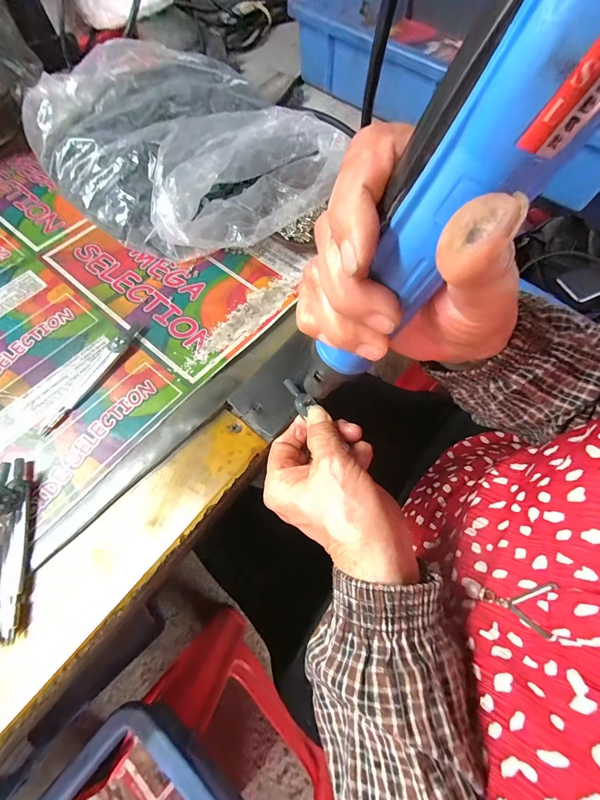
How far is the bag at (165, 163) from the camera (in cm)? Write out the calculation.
Edge pixels: (45, 74), (296, 219)
Physical span ≈ 29.7 cm
Span in the image = √((296 − 45)² + (219 − 74)²) = 290 px
Focal length ≈ 340 px
Depth = focal length × physical span ÷ span in the image = 340 × 29.7 ÷ 290 = 34.8 cm
